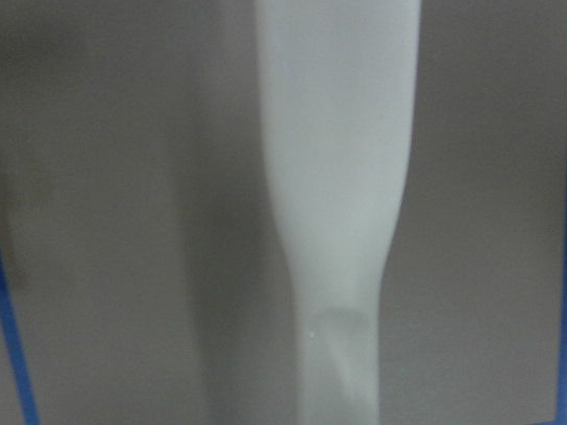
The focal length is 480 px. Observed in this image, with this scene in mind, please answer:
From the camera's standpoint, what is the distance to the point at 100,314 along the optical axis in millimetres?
327

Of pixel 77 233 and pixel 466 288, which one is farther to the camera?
pixel 466 288

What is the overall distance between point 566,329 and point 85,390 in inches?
13.92

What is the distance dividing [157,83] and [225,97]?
0.136ft

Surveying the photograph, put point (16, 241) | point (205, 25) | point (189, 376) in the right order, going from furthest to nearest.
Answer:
1. point (189, 376)
2. point (16, 241)
3. point (205, 25)

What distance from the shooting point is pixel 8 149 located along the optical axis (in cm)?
29.8

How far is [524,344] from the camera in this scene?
1.182 feet

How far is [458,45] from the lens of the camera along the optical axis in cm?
30.6

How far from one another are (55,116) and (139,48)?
6.6cm

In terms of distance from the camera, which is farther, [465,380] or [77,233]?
[465,380]

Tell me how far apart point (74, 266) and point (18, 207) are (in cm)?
5.0

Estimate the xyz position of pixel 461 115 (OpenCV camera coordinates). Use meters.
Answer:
(0.117, -0.064, 0.317)

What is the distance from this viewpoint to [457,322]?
351 mm

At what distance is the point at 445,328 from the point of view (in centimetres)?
35.1

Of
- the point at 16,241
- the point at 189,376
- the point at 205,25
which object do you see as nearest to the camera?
the point at 205,25

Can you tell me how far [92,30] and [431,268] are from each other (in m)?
0.266

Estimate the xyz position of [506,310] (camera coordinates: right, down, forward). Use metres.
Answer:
(0.164, 0.072, 0.352)

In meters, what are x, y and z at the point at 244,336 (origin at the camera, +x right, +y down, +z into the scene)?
(-0.027, 0.087, 0.340)

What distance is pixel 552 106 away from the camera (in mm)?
321

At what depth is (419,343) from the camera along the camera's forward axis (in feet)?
1.157

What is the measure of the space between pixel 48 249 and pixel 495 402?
13.44 inches

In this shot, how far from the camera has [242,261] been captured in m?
0.327

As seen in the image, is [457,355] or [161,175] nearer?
[161,175]
